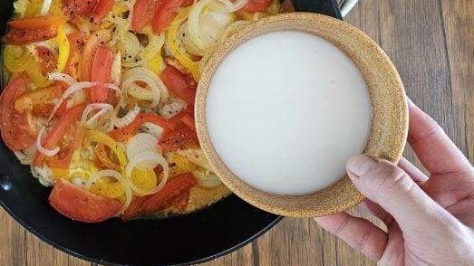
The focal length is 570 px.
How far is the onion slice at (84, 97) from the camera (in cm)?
43.9
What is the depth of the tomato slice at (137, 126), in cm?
44.5
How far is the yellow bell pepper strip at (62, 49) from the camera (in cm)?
44.1
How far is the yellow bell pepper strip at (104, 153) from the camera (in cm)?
44.7
